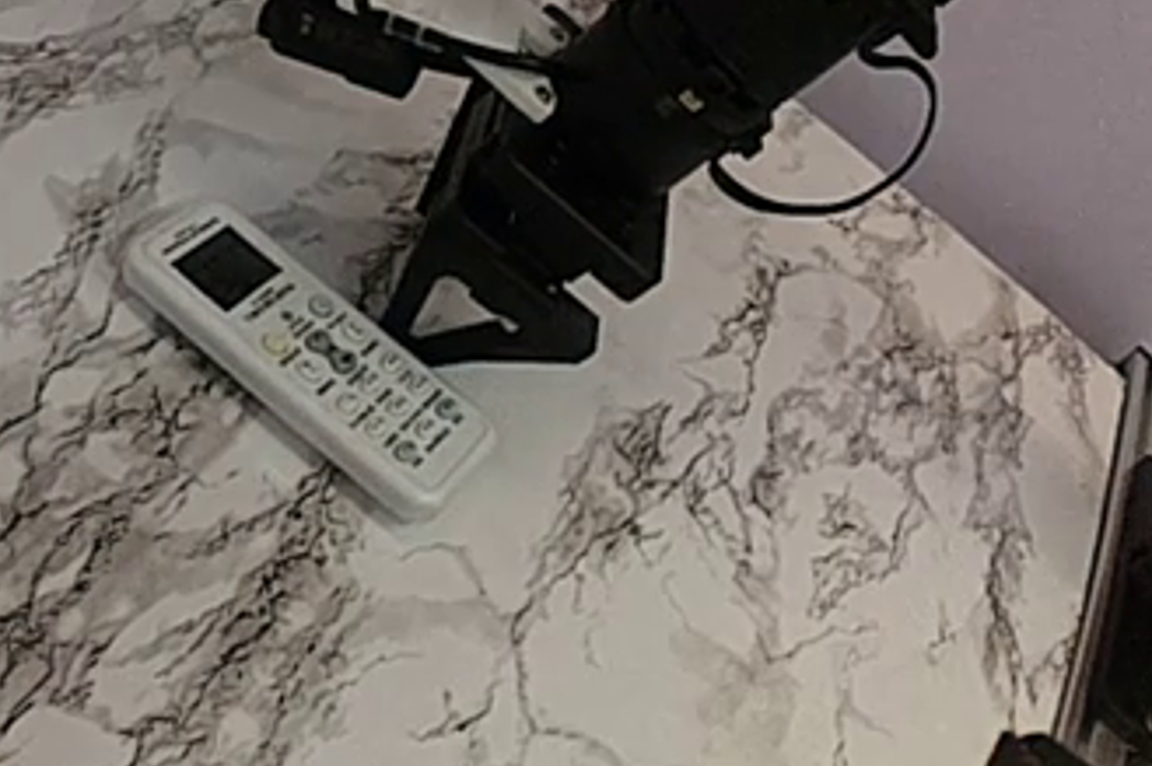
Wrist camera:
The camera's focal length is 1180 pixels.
Next: overall length of the remote. (Unit: cm) Answer: ~13.1 centimeters
